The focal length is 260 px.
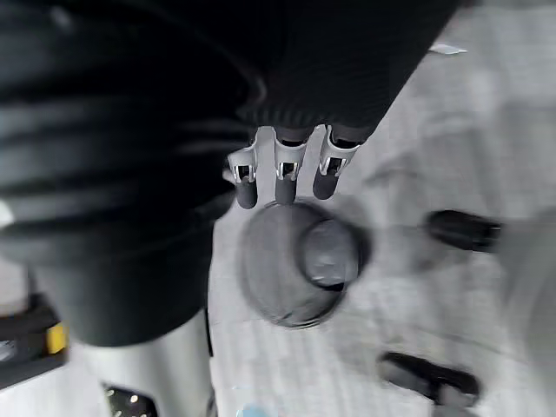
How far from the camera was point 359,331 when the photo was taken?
0.620m

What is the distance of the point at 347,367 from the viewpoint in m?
0.636

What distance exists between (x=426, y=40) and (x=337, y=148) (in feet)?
0.220

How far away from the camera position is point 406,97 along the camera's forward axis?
1.872 ft

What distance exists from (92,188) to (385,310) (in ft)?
2.141

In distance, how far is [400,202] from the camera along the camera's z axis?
57.4cm

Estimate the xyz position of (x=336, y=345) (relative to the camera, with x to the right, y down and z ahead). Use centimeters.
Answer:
(16.4, 31.7, 64.9)

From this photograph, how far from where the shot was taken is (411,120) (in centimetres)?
56.6

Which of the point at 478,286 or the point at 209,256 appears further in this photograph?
the point at 478,286

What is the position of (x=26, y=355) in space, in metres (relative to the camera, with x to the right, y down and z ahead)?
(-1.095, 0.619, 1.149)

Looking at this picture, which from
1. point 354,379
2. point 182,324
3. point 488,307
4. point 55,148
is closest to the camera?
point 55,148

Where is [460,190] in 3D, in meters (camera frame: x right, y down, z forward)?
(0.379, -0.054, 0.520)

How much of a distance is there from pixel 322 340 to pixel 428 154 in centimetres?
50.4

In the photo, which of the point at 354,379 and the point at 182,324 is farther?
the point at 354,379

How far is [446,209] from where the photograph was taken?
20.92 inches

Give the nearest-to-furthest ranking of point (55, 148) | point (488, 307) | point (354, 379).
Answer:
point (55, 148) < point (488, 307) < point (354, 379)

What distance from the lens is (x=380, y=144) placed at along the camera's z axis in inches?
23.47

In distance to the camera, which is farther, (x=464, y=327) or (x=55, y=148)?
(x=464, y=327)

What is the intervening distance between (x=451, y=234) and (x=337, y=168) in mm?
485

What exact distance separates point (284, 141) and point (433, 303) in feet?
1.869

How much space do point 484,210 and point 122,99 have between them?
631 millimetres

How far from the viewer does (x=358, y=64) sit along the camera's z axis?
0.063 meters

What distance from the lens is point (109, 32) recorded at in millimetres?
39
